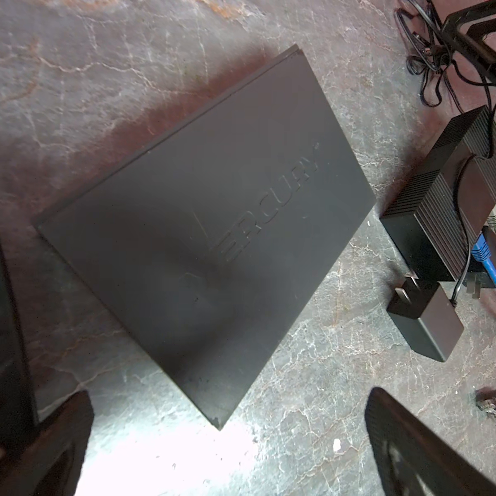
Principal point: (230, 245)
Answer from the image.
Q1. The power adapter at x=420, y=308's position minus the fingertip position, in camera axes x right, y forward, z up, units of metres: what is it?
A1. 0.139, 0.107, 0.008

